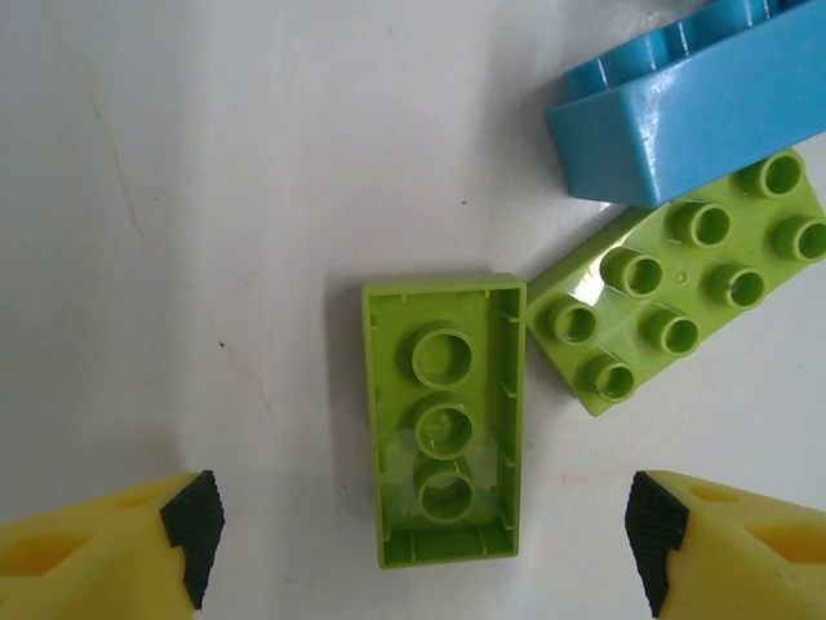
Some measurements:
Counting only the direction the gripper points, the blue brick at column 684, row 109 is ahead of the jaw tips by 1.1 centimeters.
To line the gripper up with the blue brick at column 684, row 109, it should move 3.9 centimeters right and 6.6 centimeters up.
